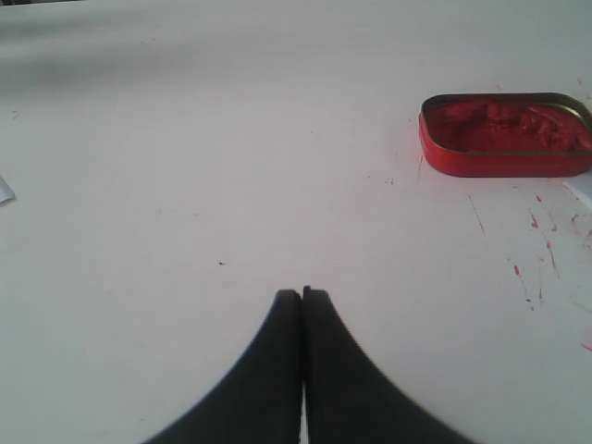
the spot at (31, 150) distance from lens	43.4 centimeters
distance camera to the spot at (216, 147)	42.5 centimeters
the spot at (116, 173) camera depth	40.1 centimeters
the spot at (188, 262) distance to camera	32.2 centimeters
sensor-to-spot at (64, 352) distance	27.0 centimeters
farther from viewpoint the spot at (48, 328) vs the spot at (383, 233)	The spot at (383, 233)
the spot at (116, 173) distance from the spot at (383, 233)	23.6 centimeters
